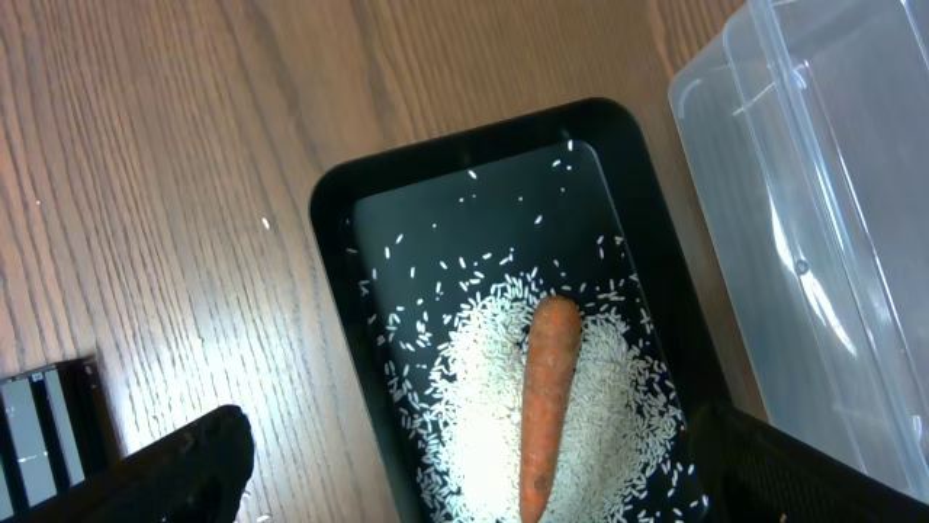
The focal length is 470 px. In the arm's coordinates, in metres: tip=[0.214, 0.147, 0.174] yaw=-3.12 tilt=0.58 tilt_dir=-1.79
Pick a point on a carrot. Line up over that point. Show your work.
Carrot: pixel (556, 320)
Where the gripper would land: (416, 354)
Offset right in the image ~ 0.074 m
Offset up in the image ~ 0.020 m
Image right, in the arm's axes = (cos(yaw), sin(yaw)) = (cos(-3.12), sin(-3.12)) = (-1.000, -0.022)
Image up, in the arm's axes = (-sin(yaw), cos(yaw)) = (0.022, -1.000)
Move = offset right * image right + offset up * image up = 0.074 * (-1.000, -0.022) + 0.020 * (0.022, -1.000) = (-0.074, -0.022) m
New position = tip + move = (0.214, 0.147) + (-0.074, -0.022) = (0.140, 0.125) m
Distance to move = sqrt((-0.074)**2 + (-0.022)**2) = 0.077 m
Lined up already (within 0.02 m)? 0.077 >= 0.02, so no
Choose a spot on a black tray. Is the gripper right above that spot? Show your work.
Black tray: pixel (404, 189)
Where the gripper would land: (416, 354)
Offset right in the image ~ -0.009 m
Offset up in the image ~ 0.096 m
Image right, in the arm's axes = (cos(yaw), sin(yaw)) = (cos(-3.12), sin(-3.12)) = (-1.000, -0.022)
Image up, in the arm's axes = (-sin(yaw), cos(yaw)) = (0.022, -1.000)
Move = offset right * image right + offset up * image up = -0.009 * (-1.000, -0.022) + 0.096 * (0.022, -1.000) = (0.011, -0.096) m
New position = tip + move = (0.214, 0.147) + (0.011, -0.096) = (0.225, 0.051) m
Distance to move = sqrt(0.011**2 + (-0.096)**2) = 0.097 m
Lined up (within 0.02 m)? 0.097 >= 0.02, so no
